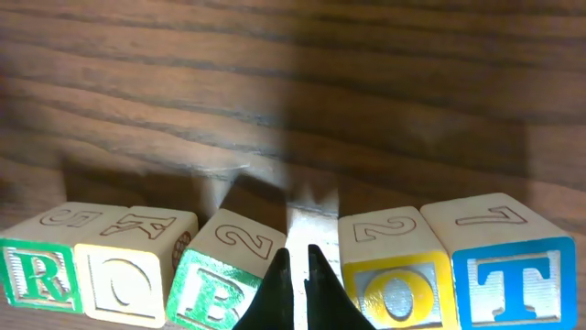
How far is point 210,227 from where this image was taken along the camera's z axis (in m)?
0.105

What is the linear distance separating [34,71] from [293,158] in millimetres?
105

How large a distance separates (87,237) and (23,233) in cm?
2.4

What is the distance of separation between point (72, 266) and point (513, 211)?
0.469 feet

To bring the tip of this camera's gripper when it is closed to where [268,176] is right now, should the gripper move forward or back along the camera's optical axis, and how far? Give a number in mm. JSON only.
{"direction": "forward", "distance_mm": 18}

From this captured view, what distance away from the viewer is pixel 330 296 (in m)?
0.065

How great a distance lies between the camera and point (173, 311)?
0.319 feet

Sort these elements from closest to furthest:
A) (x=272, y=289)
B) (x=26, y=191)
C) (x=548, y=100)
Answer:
1. (x=272, y=289)
2. (x=548, y=100)
3. (x=26, y=191)

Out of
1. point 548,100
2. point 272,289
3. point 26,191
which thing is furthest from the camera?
point 26,191

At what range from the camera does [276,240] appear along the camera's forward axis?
11.2 cm

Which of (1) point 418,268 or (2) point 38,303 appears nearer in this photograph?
(1) point 418,268

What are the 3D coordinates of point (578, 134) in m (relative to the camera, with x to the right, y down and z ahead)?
(0.093, -0.010, 0.096)

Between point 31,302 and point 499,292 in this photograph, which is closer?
point 499,292

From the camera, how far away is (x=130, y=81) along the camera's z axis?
109 millimetres

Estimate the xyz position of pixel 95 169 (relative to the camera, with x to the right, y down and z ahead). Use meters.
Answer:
(-0.080, 0.002, 0.121)

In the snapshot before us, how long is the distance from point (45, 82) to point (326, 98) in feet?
0.355

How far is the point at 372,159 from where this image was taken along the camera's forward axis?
106 mm

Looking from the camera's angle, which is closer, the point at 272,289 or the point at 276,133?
the point at 272,289

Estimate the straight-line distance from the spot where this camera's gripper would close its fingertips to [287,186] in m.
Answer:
0.032

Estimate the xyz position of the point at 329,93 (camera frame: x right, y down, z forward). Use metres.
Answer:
(0.013, -0.024, 0.102)

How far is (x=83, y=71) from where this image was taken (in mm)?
111

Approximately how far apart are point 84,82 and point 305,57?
84 millimetres

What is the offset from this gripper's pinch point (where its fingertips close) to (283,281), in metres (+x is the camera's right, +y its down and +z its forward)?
(-0.002, -0.004, -0.018)

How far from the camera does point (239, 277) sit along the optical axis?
92 millimetres

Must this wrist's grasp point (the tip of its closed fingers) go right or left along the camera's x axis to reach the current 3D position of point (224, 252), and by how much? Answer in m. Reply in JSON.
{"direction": "left", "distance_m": 0.021}

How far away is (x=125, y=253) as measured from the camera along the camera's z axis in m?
0.094

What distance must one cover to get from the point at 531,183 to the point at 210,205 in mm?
117
